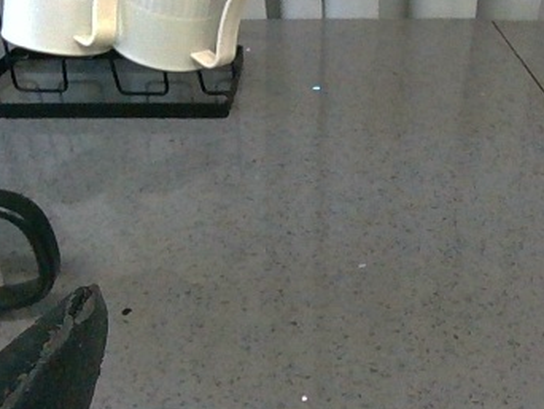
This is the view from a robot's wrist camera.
camera depth of pixel (x=126, y=21): 17.5 inches
pixel (x=220, y=145) depth value: 18.4 inches
closest to lens, pixel (x=328, y=204) or pixel (x=380, y=342): Pixel (x=380, y=342)
front-most of pixel (x=326, y=290), pixel (x=455, y=0): Pixel (x=326, y=290)
pixel (x=27, y=172) camera distance: 17.4 inches
true distance pixel (x=326, y=290) to pixel (x=126, y=21): 9.6 inches
pixel (x=27, y=172)–pixel (x=380, y=342) distance: 10.8 inches
